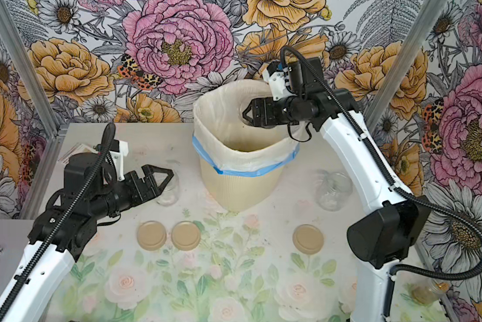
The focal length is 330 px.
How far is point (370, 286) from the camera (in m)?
0.59
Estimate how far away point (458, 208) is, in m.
0.85
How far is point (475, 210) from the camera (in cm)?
80.3
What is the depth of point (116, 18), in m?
0.95
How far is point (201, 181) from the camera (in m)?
1.07
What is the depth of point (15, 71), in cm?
103.1
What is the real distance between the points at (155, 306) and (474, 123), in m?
0.90
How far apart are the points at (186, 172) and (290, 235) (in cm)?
38.0
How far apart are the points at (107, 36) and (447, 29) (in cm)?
94.9
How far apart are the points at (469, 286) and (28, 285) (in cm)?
98.6
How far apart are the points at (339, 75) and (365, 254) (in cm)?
72.8
